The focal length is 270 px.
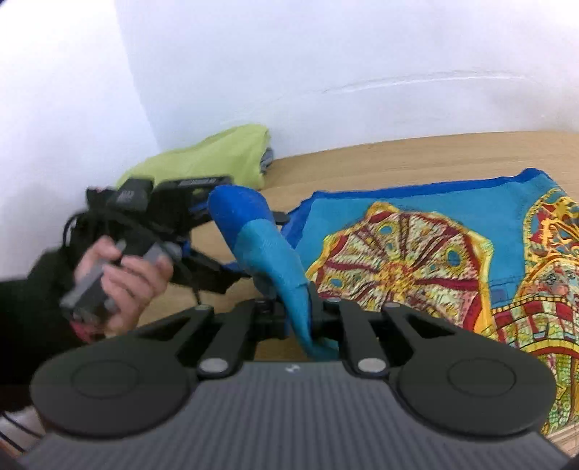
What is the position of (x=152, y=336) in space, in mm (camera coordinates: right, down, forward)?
(-44, 27, 71)

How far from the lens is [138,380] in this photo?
4.8cm

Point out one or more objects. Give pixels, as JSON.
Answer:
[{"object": "blue printed cloth", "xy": [416, 253]}, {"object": "wooden table", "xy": [434, 159]}]

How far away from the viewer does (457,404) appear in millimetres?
41

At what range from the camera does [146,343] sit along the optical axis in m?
0.062

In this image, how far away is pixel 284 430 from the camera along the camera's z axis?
0.040 m

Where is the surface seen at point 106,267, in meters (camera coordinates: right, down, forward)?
(-0.167, 0.017, 0.193)

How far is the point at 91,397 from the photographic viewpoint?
1.59 inches

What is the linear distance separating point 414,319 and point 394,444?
0.176 feet

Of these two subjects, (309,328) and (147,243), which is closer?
(309,328)

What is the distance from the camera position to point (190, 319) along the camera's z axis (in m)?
0.083

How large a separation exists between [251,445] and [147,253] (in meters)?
0.214

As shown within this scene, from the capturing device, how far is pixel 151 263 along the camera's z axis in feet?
0.683

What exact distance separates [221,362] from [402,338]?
0.050 m

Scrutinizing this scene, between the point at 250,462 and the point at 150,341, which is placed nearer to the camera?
the point at 250,462

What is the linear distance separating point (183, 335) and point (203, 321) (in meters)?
0.012

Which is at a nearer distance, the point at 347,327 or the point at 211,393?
the point at 211,393

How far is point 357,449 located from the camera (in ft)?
0.118
